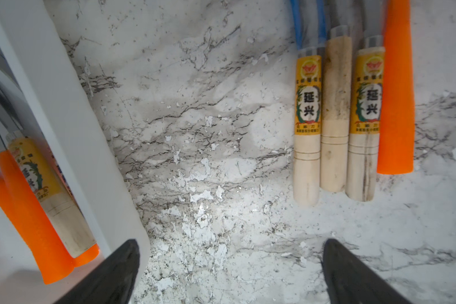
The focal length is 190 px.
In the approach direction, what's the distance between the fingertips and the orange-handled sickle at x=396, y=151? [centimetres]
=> Roughly 8.8 cm
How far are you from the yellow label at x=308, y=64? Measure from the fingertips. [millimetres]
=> Roughly 149 mm
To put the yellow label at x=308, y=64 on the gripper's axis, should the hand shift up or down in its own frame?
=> Up
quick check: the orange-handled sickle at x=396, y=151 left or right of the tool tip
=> Right
